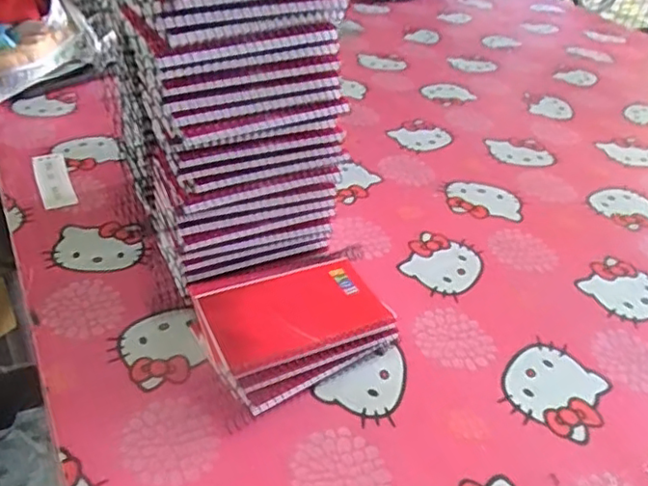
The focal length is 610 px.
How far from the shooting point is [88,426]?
1.319ft

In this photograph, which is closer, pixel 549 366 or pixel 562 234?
pixel 549 366

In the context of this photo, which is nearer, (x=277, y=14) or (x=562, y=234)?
(x=277, y=14)

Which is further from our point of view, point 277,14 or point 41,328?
point 41,328

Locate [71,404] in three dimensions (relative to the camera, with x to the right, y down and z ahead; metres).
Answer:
(-0.176, 0.113, 0.418)

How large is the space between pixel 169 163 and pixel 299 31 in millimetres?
128

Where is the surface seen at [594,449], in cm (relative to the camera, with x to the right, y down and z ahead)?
(18.5, 14.2, 42.4)

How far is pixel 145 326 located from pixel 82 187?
221 mm

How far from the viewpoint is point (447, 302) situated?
0.531 metres

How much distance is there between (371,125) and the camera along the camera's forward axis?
787mm

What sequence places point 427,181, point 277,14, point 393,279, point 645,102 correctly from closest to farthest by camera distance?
point 277,14
point 393,279
point 427,181
point 645,102

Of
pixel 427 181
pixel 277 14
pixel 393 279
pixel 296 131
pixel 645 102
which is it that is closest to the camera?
pixel 277 14

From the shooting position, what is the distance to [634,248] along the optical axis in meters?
0.622

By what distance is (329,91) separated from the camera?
449mm

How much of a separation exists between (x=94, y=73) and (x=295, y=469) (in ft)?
2.141

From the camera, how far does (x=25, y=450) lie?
39.81 inches

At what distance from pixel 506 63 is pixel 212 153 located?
2.441 ft

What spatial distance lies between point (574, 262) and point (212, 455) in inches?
15.32

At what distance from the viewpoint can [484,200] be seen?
26.35 inches

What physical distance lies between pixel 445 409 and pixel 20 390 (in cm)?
89.2

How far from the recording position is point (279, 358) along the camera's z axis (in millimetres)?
420

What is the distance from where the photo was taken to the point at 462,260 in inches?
22.83

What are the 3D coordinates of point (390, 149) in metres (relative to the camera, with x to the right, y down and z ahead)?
(0.080, -0.113, 0.739)
